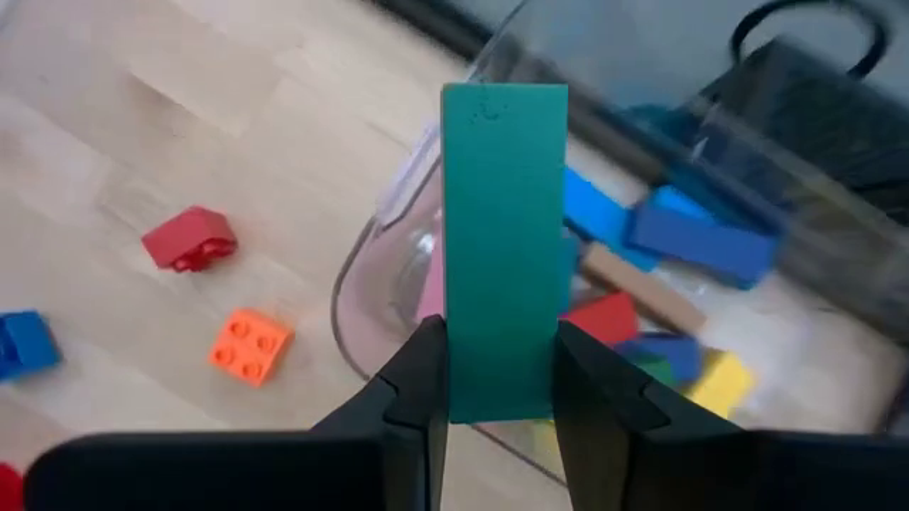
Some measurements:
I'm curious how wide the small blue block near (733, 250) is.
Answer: 2.4cm
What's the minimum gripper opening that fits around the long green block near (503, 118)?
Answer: 2.2cm
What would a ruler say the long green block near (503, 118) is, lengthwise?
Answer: 6.6cm
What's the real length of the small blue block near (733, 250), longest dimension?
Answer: 7.8cm
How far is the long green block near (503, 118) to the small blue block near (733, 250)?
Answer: 21.4cm
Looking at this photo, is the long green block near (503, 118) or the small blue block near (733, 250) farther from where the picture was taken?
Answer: the small blue block
